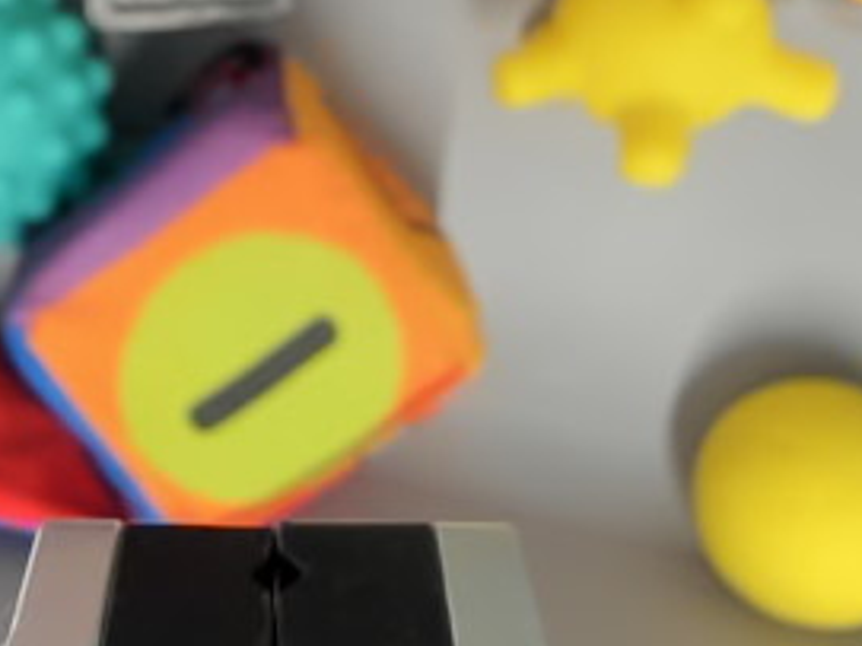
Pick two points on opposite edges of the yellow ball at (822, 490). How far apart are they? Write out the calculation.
True size ≈ 6.1 cm
Edge pixels: (822, 380), (822, 628)
Apparent size = 628 − 380 = 248 px
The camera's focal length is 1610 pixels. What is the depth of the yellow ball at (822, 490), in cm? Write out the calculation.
Distance = focal length × true size ÷ apparent size = 1610 × 6.1 ÷ 248 = 39.6 cm
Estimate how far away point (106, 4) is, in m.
0.37
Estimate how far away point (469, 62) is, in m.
0.41
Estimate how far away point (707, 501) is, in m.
0.41
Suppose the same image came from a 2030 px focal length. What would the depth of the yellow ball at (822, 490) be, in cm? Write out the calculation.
Distance = focal length × true size ÷ apparent size = 2030 × 6.1 ÷ 248 = 49.9 cm
